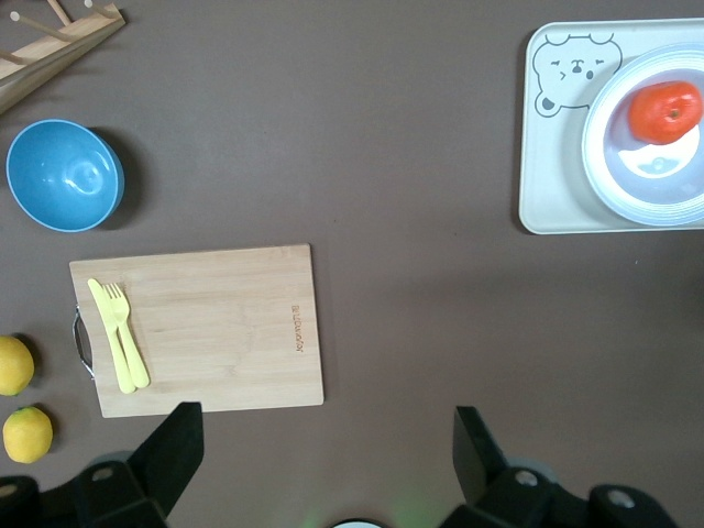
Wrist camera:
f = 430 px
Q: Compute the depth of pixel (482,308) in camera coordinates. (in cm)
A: 61.3 cm.
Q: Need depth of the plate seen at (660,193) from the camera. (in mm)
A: 579 mm.
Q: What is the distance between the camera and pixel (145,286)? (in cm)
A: 58.8 cm.
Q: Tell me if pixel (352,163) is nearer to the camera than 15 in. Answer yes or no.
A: No.
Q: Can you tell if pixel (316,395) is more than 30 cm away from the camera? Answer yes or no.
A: Yes.
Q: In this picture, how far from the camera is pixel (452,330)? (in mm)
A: 620 mm.
